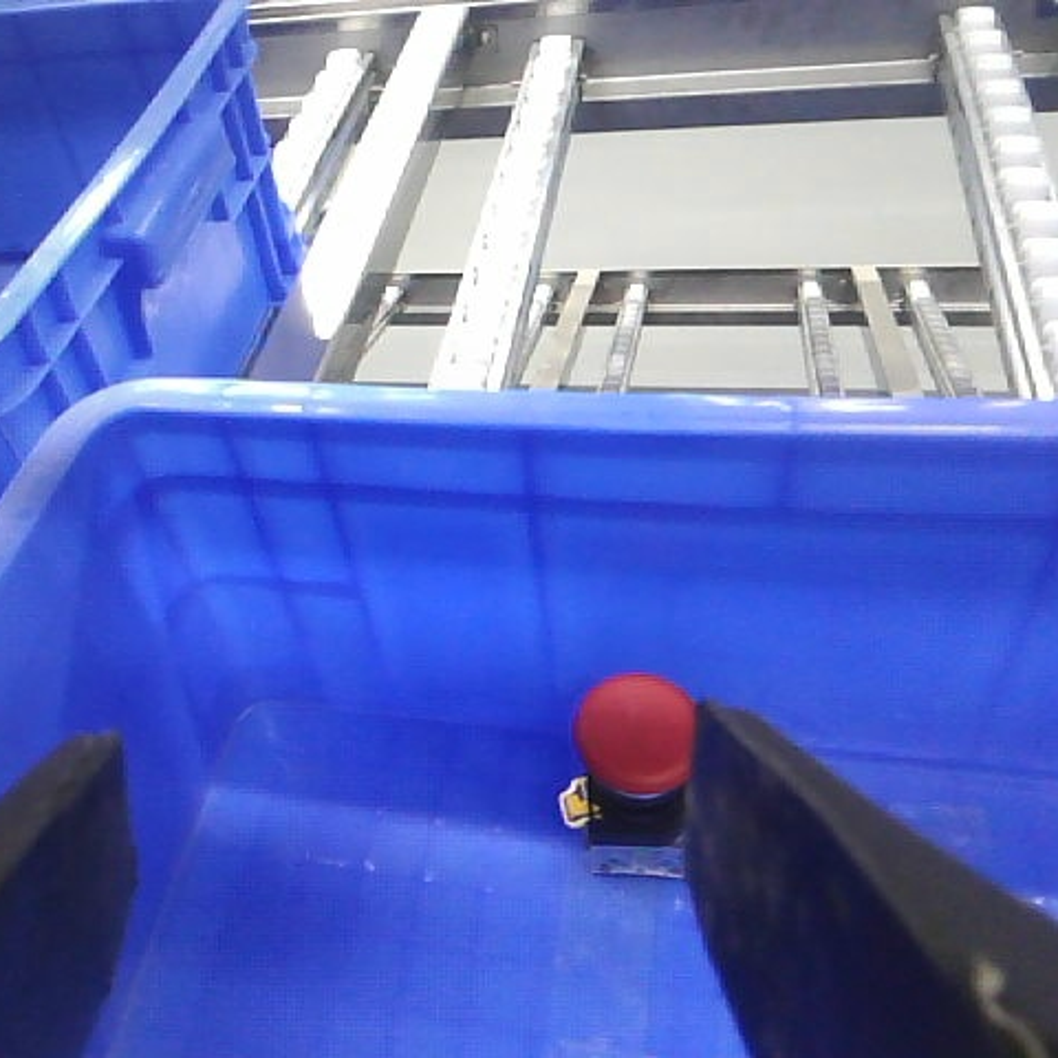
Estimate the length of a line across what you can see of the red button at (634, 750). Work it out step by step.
Real span ≈ 3.4 cm
Endpoints: (634, 675), (634, 794)
Apparent span = 794 − 675 = 119 px
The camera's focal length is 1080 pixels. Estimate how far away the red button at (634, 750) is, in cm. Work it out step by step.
Depth = focal length × real span ÷ apparent span = 1080 × 3.4 ÷ 119 = 30.9 cm
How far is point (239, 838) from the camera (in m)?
0.389
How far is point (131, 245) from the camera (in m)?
0.432
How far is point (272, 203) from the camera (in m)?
0.601
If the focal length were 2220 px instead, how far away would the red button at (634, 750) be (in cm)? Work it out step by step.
Depth = focal length × real span ÷ apparent span = 2220 × 3.4 ÷ 119 = 63.4 cm
